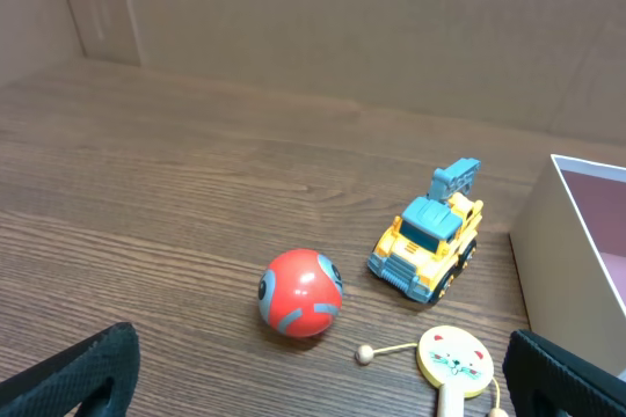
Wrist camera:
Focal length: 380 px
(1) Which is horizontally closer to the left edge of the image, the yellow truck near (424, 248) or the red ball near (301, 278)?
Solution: the red ball
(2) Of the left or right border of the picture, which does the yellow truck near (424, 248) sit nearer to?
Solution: right
